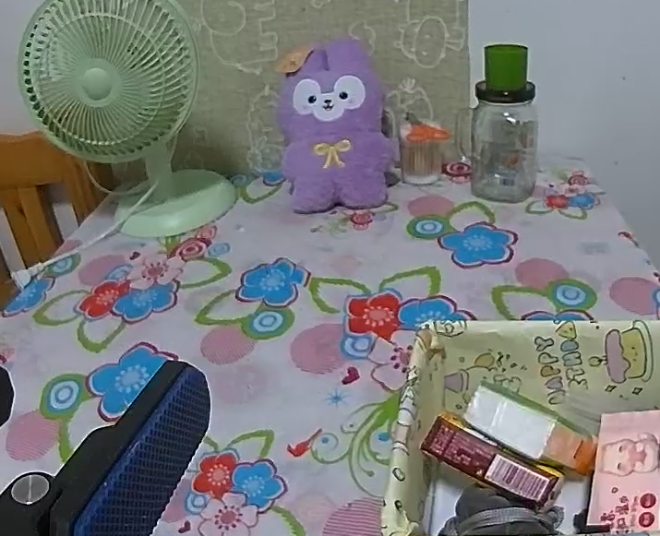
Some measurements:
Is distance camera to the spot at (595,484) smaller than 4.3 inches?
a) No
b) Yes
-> a
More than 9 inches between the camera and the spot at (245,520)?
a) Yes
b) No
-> a
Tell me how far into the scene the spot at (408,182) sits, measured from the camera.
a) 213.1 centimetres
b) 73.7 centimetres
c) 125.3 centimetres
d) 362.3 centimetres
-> b
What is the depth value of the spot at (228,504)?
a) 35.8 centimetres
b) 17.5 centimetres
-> a
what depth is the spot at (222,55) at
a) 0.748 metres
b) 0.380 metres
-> a
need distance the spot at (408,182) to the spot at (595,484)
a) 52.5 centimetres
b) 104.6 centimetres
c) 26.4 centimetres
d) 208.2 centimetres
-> a
